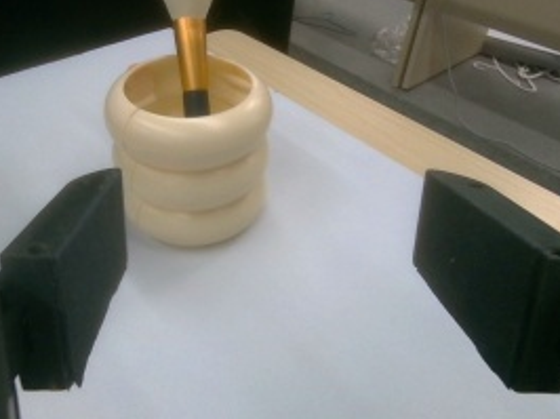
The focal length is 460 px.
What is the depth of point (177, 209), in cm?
28.3
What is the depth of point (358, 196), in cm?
35.2
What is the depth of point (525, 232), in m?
0.072
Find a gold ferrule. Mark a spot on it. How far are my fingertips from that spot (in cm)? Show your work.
Where the fingertips would meet: pixel (264, 193), depth ≈ 11.2 cm
Gold ferrule: pixel (188, 26), depth ≈ 29.6 cm
Ahead = object depth - fingertip depth = 29.6 - 11.2 = 18.4 cm
Right of the fingertips ≈ -3.5 cm
Down from the fingertips ≈ -9.7 cm
Total distance = √(ahead² + right² + down²) = √(18.4² + (-3.5)² + (-9.7)²) = 21.1 cm
